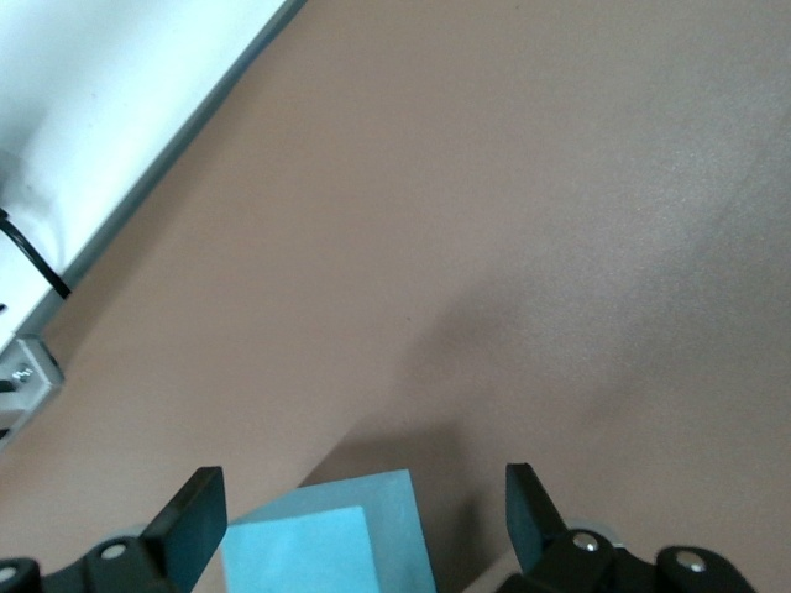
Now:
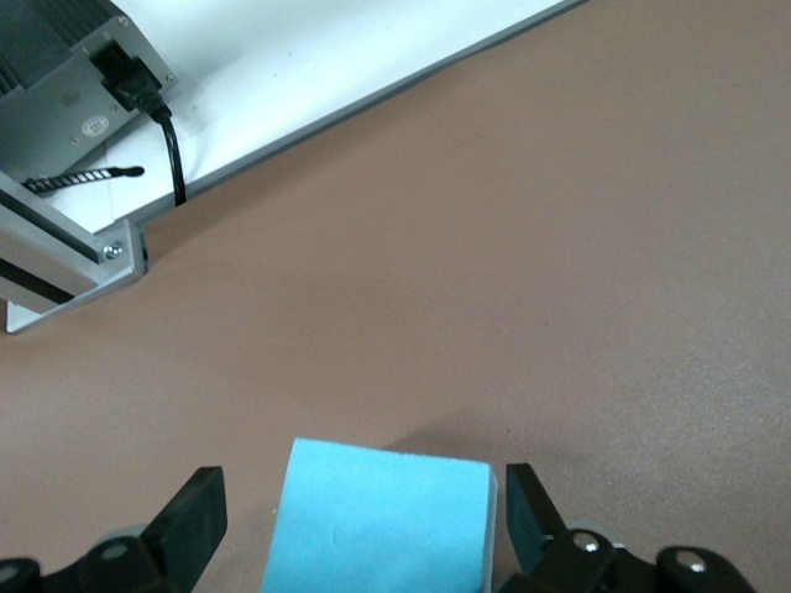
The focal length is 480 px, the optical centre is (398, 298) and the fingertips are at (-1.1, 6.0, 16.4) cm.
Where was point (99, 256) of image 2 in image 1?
[13, 383]
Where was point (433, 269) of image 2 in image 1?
[302, 296]
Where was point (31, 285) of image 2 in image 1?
out of view
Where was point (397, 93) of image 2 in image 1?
[214, 107]
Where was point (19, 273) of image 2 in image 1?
out of view
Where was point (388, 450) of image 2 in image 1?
[321, 480]
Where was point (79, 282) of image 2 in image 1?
[6, 416]
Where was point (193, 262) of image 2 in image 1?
[100, 356]
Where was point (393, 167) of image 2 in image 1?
[236, 199]
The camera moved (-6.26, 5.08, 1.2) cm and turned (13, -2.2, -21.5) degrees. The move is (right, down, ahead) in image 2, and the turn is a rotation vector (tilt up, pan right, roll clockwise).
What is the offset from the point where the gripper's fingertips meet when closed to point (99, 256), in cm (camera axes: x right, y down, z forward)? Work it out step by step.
Match in image 1: (13, 383)
Lens distortion: small
Without the rotation = (13, 383) rotated by (-13, 2.2, 21.5) degrees = (6, 346)
Parallax in x = 6 - 99 = -93 px
Pixels from centre = 6 - 398 = -392 px
Depth = (focal length * move right - pixels from centre * move ahead) / parallax = (480 * (-6.26) - (-392) * 1.2) / (-93) = (-3004.8 - (-470.4)) / (-93) = -2534.4 / (-93) = 27.3 cm
Right of the camera ≈ -17.2 cm
Down from the camera ≈ -2.4 cm
From the fingertips = (right, down, depth) - fingertips = (-17.2, -2.4, 27.3) - (-1.1, 6.0, 16.4) = (-16.1, -8.4, 10.9) cm
If I closed now, would that point be between the fingertips? no
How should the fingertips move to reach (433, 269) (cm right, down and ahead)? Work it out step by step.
Match in image 1: (302, 296)
Lens distortion: small
Without the rotation = (302, 296) rotated by (-13, 2.2, 21.5) degrees = (306, 371)
Parallax in x = 306 - 433 = -127 px
Pixels from centre = 306 - 398 = -92 px
Depth = (focal length * move right - pixels from centre * move ahead) / parallax = (480 * (-6.26) - (-92) * 1.2) / (-127) = (-3004.8 - (-110.4)) / (-127) = -2894.4 / (-127) = 22.8 cm
Right of the camera = (x - centre x) * depth / focal length = (433 - 398) * 22.8 / 480 = 1.7 cm
Down from the camera = (y - centre y) * depth / focal length = (269 - 298) * 22.8 / 480 = -1.4 cm
From the fingertips = (right, down, depth) - fingertips = (1.7, -1.4, 22.8) - (-1.1, 6.0, 16.4) = (2.8, -7.4, 6.4) cm
If I closed now, would that point be between the fingertips? no
